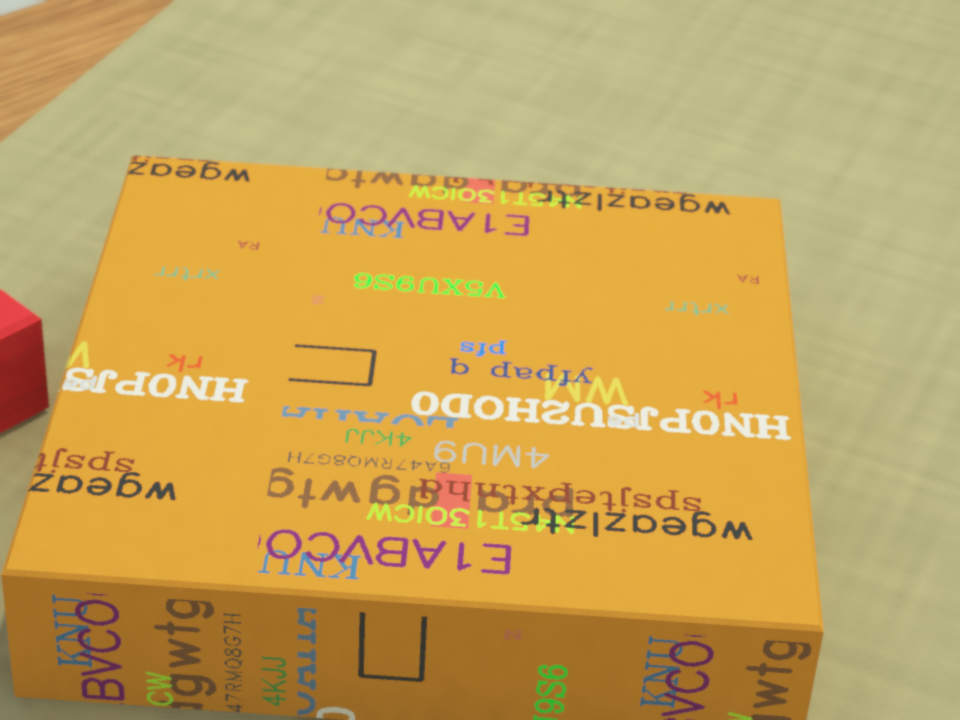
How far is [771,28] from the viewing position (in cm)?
63.0

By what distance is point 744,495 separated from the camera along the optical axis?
0.425 metres

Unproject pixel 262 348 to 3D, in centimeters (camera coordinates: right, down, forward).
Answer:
(-4.3, -0.2, 45.3)

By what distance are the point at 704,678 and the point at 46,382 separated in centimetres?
15.9

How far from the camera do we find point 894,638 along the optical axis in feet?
1.453

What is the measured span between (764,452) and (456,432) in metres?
0.059

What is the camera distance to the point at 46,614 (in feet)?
1.329

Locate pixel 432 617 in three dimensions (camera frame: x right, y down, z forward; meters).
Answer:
(-0.008, 0.045, 0.401)

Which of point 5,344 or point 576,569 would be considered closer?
point 576,569

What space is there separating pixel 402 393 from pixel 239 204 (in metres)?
0.073

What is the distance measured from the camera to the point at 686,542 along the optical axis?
41.4cm

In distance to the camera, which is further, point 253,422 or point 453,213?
point 453,213

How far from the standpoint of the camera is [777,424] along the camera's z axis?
0.442 meters

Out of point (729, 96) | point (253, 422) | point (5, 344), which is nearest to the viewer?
point (253, 422)

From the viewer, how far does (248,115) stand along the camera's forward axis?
0.581 metres

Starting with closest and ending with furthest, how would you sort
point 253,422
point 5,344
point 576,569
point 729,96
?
point 576,569 < point 253,422 < point 5,344 < point 729,96

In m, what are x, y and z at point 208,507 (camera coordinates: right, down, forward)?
(-0.050, 0.027, 0.415)

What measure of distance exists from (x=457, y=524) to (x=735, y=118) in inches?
8.35

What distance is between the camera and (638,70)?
60.9cm

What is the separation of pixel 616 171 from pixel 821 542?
0.140m

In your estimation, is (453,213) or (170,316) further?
(453,213)

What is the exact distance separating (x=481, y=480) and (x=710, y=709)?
60 millimetres

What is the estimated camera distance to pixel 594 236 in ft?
1.606
